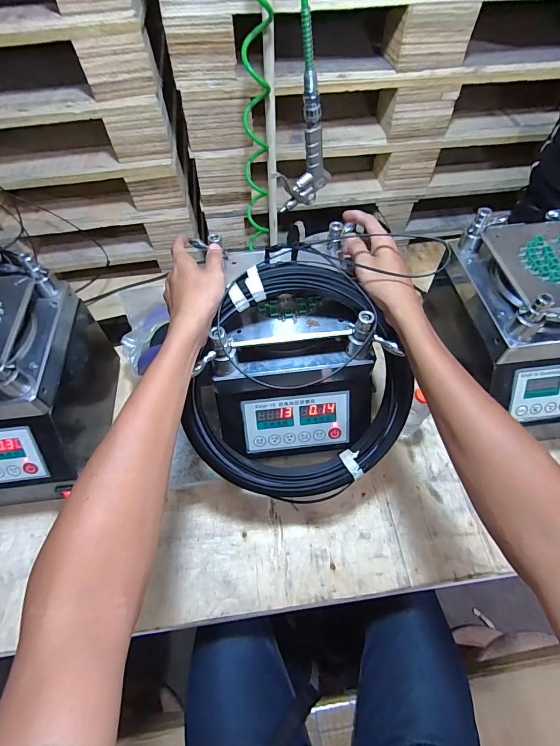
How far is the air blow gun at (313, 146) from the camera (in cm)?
52.2
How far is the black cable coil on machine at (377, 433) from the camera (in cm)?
46.1
